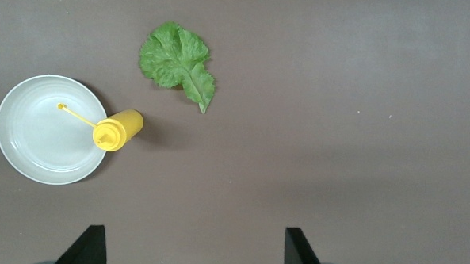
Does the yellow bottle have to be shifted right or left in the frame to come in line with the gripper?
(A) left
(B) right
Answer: B
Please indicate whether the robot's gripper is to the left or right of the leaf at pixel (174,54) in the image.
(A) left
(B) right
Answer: B
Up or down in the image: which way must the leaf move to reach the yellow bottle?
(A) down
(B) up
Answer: A
